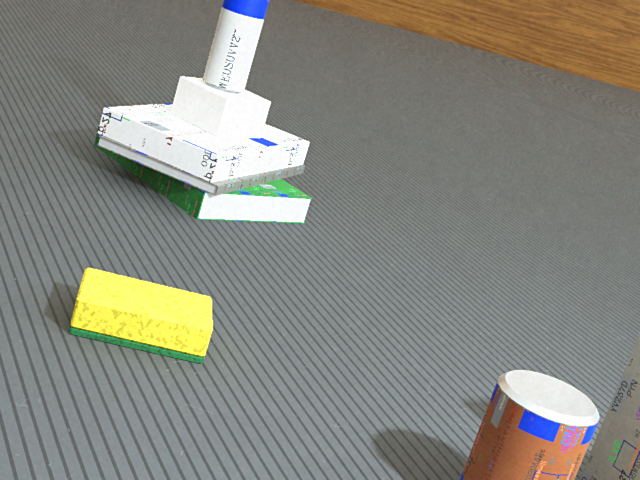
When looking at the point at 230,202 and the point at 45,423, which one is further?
the point at 230,202

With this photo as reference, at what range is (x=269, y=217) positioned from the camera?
134.3cm

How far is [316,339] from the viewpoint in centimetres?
103.3

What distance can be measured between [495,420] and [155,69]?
1423mm

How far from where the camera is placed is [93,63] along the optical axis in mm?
1928

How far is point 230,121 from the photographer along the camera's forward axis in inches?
52.64

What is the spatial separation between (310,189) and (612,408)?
77.8cm

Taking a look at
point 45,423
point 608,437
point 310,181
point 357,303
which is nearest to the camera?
point 45,423

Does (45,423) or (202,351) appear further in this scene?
(202,351)

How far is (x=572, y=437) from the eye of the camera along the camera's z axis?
2.434 ft

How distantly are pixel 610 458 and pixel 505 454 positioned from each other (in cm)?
12.8

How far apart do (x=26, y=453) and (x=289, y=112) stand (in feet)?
4.553

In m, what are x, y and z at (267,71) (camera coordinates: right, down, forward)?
(-0.115, -0.368, 2.400)

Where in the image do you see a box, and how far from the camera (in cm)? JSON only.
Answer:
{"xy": [199, 144], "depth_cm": 127.1}

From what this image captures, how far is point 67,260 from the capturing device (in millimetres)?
1035

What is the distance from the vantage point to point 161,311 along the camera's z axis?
2.958ft

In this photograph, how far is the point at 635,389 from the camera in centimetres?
82.2

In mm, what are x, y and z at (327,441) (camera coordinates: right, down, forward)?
(6, 155, 845)
